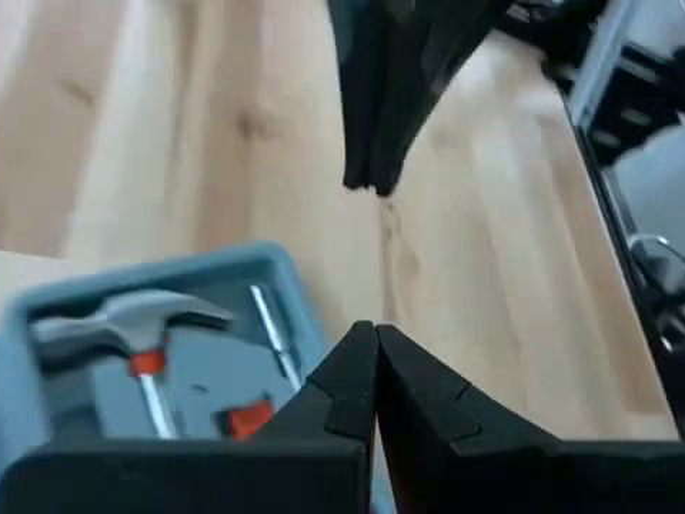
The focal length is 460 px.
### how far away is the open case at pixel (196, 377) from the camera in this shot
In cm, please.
approximately 18.9 cm

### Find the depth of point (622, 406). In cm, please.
approximately 32.2 cm

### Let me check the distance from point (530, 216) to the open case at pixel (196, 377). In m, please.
approximately 0.291 m

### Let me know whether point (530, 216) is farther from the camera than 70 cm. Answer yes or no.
no

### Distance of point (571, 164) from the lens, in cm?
approximately 43.6 cm

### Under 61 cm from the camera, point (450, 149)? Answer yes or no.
yes

